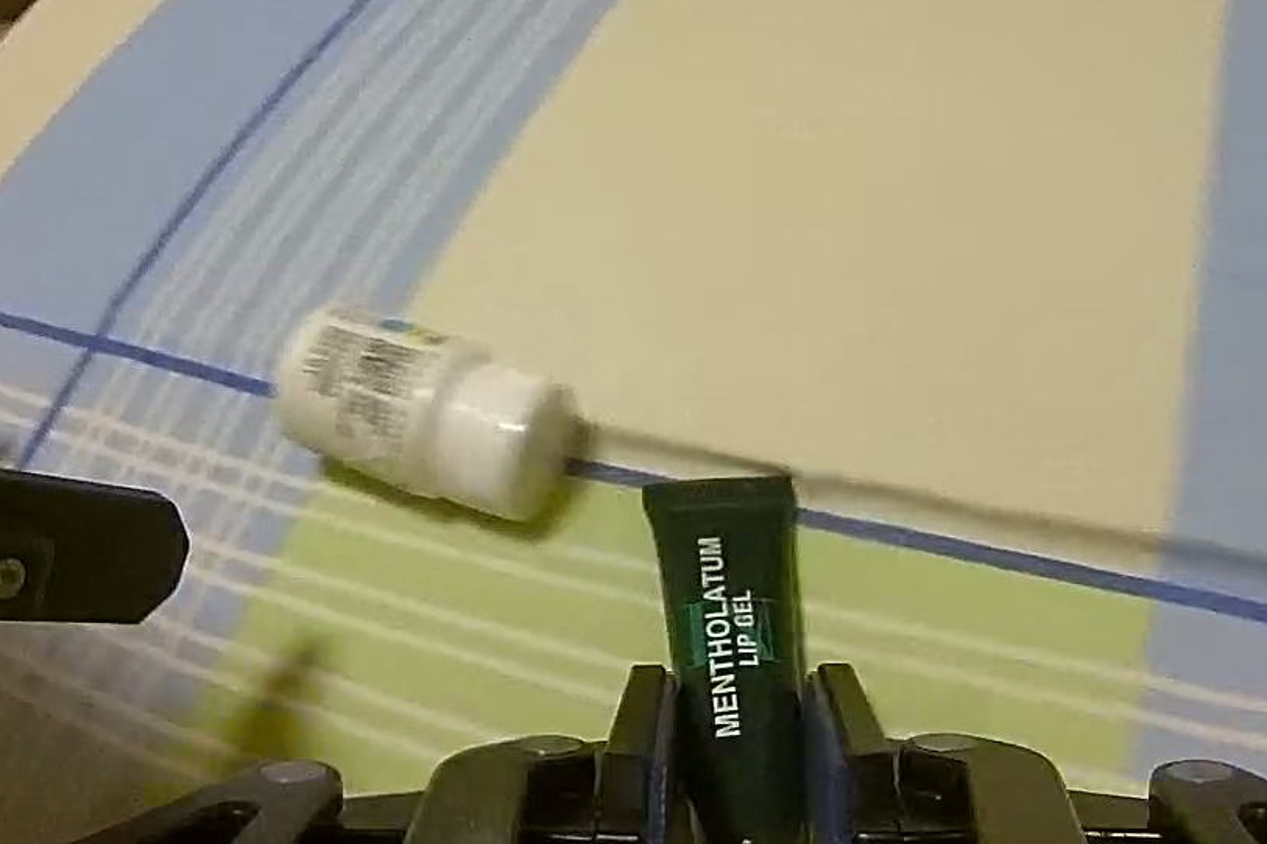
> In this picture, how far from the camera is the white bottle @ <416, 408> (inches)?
7.1 in
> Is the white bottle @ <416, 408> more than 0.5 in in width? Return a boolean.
true
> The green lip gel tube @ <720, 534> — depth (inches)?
5.8 in
